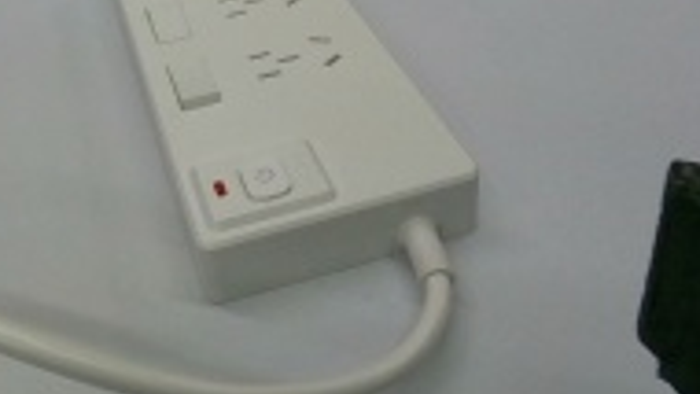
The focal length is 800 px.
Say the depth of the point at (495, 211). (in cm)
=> Its depth is about 27 cm.
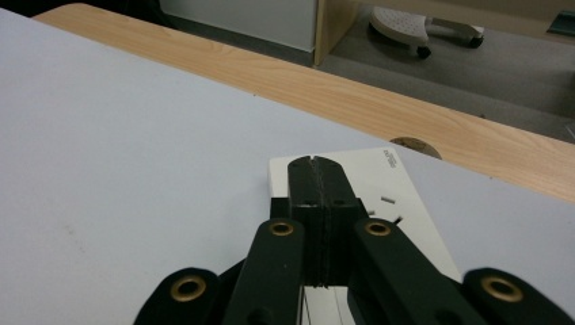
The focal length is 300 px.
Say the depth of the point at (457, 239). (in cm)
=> Its depth is about 18 cm.
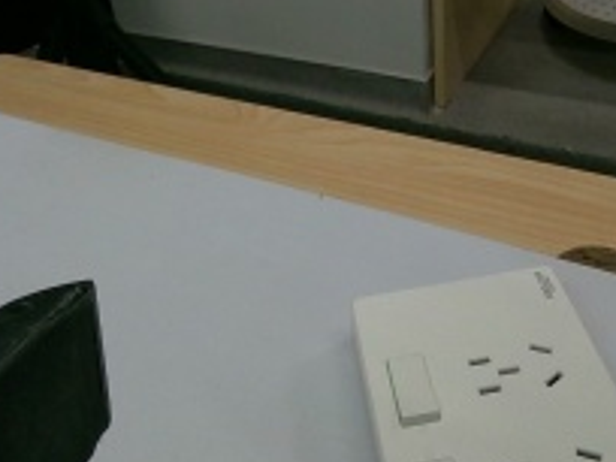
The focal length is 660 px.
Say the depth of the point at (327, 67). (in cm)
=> Its depth is about 165 cm.
